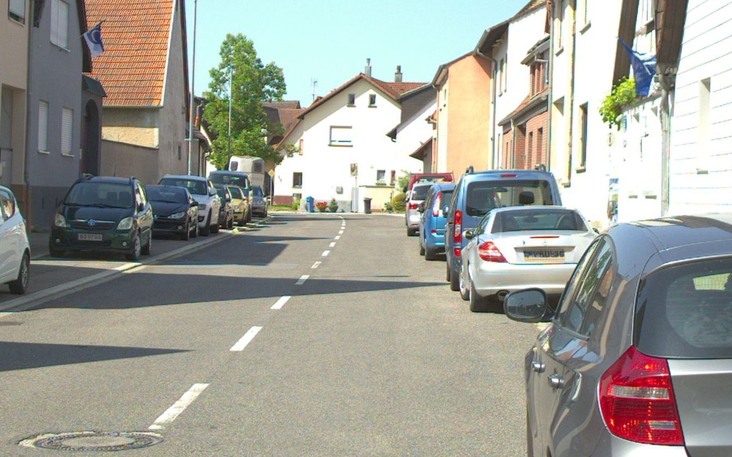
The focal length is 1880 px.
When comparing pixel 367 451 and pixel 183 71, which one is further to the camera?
pixel 183 71

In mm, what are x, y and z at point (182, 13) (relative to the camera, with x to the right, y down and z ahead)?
(-7670, -8931, 78272)

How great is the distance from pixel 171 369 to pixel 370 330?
4658 millimetres

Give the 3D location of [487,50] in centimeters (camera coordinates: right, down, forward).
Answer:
(499, -723, 7693)

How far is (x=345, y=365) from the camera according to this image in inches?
648

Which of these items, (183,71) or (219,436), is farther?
(183,71)

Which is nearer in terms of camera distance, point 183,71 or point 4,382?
point 4,382

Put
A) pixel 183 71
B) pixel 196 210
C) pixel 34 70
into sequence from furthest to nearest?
pixel 183 71
pixel 196 210
pixel 34 70

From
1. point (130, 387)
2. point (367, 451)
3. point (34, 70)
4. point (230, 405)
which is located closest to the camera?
point (367, 451)

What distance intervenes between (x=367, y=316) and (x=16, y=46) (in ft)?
72.7

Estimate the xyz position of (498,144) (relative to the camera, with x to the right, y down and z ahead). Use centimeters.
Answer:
(545, -341, 7709)

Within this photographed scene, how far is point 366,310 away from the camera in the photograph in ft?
76.7

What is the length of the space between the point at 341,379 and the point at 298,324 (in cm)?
586

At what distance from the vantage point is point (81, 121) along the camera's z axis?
52642 mm

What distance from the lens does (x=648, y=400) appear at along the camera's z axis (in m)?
6.04

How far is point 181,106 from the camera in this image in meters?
77.7

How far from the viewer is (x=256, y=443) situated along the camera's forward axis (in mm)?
11342

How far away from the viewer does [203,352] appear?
17.6 metres

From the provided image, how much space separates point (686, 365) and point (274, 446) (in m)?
5.76

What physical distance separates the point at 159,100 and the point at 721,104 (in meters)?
52.6

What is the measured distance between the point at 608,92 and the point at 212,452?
90.6ft

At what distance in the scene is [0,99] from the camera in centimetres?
4162

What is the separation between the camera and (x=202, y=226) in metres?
48.2
